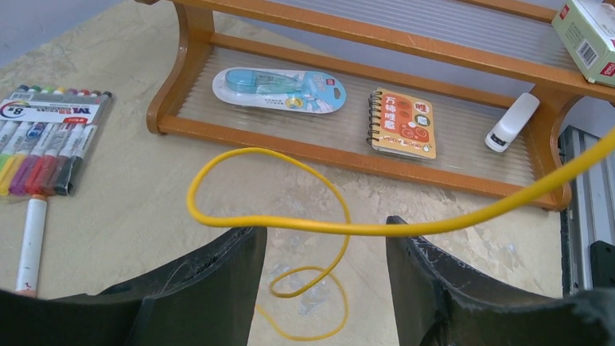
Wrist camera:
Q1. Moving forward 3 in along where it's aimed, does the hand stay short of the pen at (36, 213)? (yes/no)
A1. yes

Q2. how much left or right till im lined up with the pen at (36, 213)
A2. It comes to 0.271 m left.

